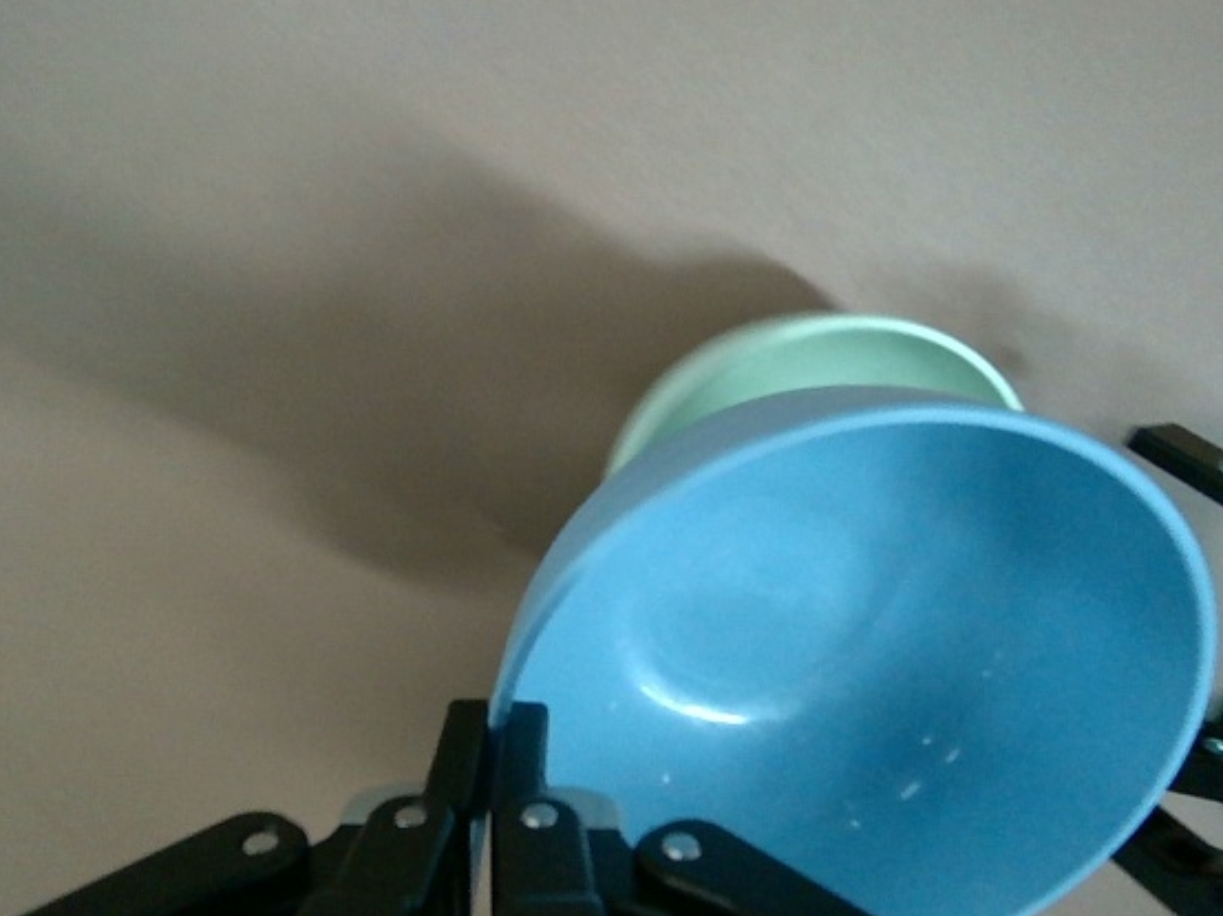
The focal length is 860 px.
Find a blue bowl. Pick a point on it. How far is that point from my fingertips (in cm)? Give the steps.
Where the fingertips would meet: pixel (496, 783), depth ≈ 16.4 cm
Blue bowl: pixel (888, 632), depth ≈ 19.3 cm
Ahead = object depth - fingertip depth = 19.3 - 16.4 = 2.9 cm
Right of the fingertips ≈ 8.7 cm
Down from the fingertips ≈ -2.3 cm
Straight-line distance = √(ahead² + right² + down²) = √(2.9² + 8.7² + (-2.3)²) = 9.5 cm
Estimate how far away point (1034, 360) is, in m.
0.295
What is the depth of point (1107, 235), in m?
0.280
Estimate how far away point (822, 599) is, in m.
0.194
